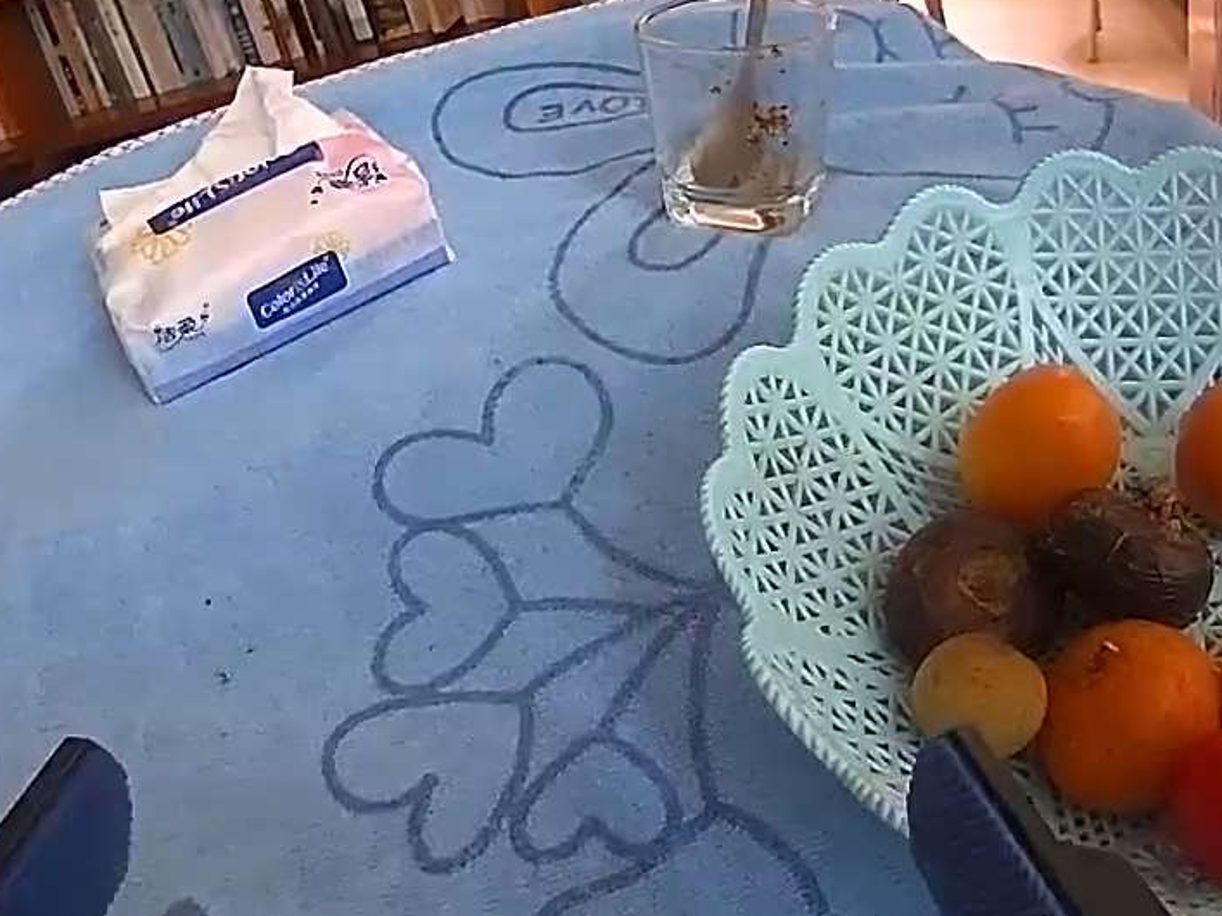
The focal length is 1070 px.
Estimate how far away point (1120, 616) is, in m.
0.189
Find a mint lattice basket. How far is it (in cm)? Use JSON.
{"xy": [1177, 273], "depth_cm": 24.9}
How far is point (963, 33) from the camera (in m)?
2.637
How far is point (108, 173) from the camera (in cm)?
50.4
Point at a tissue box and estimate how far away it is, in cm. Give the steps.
Position in the image: (292, 218)
Edges: (101, 290), (390, 145)
Size in the image = √((390 - 101)² + (290 - 145)²) = 323 px
Real size ≈ 12.2 cm
Depth = focal length · real size / size in the image = 1070 · 12.2 / 323 = 40.4 cm
